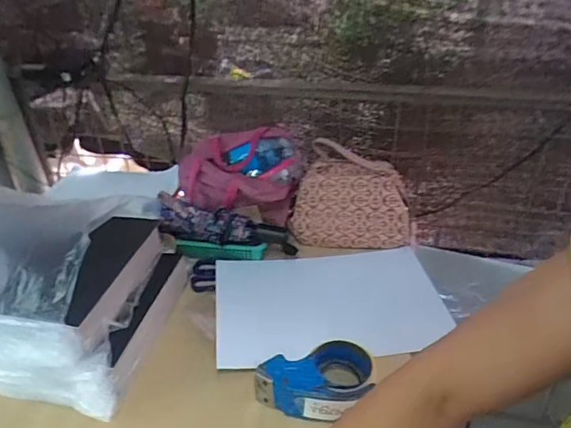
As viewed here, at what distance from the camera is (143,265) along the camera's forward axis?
830mm

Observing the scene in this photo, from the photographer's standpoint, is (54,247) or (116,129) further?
(116,129)

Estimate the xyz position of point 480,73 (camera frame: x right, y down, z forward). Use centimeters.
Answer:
(43.5, -31.5, 105.0)

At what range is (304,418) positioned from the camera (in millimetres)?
632

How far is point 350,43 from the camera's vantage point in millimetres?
1064

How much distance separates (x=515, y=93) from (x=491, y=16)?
7.38 inches

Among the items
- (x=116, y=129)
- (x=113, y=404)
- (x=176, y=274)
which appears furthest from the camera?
(x=116, y=129)

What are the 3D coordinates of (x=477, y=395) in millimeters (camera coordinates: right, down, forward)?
(144, 136, 352)

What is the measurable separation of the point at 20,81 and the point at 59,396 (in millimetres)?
719

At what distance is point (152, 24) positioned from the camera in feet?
3.43

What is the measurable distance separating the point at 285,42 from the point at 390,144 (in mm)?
317

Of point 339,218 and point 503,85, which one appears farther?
point 503,85

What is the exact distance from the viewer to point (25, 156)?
1.11m

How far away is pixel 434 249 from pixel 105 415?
30.63 inches

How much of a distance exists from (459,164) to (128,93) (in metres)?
0.76

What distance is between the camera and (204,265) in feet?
3.07

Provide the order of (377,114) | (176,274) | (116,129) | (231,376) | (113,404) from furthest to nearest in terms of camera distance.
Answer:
1. (116,129)
2. (377,114)
3. (176,274)
4. (231,376)
5. (113,404)

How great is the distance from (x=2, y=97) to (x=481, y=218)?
112.7cm

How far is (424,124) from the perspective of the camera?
1024 millimetres

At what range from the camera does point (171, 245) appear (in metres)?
0.90

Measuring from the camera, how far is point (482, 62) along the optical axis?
3.467 feet

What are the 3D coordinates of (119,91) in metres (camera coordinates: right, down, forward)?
(-0.367, -0.271, 1.038)

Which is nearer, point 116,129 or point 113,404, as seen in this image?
point 113,404
